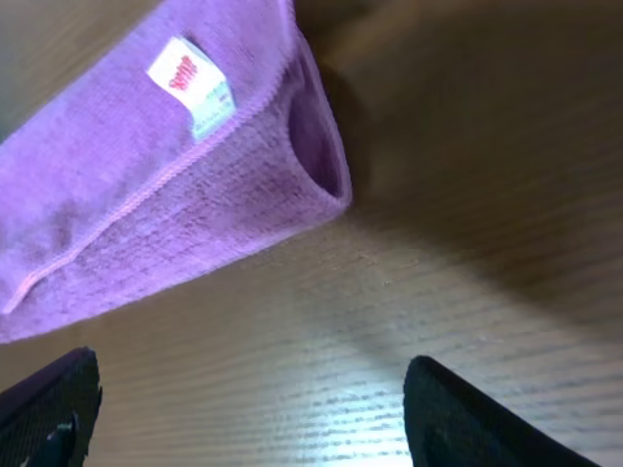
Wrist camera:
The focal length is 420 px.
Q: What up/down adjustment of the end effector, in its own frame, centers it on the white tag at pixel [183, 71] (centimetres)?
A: 6.0cm up
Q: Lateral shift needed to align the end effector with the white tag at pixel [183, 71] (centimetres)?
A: 2.6cm to the left
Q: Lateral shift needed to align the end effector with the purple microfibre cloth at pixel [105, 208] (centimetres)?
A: 6.5cm to the left
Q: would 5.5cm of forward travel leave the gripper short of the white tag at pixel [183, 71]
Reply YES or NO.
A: YES
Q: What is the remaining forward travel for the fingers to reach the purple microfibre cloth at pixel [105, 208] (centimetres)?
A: approximately 10.3cm
